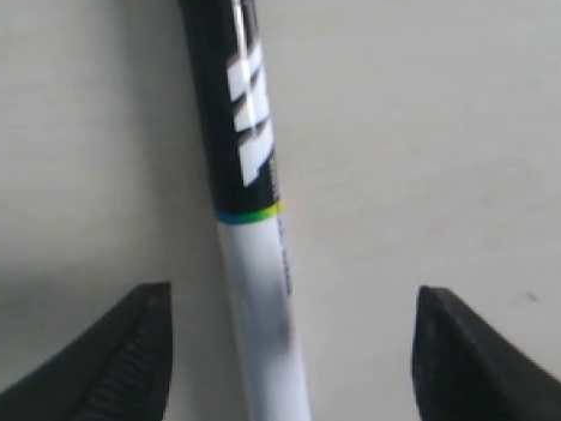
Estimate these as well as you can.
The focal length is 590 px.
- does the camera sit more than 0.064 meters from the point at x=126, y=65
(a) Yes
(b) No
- a
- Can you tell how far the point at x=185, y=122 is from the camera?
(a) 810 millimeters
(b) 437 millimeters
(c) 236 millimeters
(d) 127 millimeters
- d
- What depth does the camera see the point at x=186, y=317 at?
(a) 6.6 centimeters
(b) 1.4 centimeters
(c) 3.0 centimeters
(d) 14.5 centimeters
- d
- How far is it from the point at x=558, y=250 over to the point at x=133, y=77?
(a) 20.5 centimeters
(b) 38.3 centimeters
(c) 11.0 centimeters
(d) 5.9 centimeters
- c
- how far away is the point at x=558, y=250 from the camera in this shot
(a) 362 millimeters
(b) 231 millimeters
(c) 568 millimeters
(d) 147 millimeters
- d
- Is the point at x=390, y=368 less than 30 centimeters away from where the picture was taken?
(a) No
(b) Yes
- b
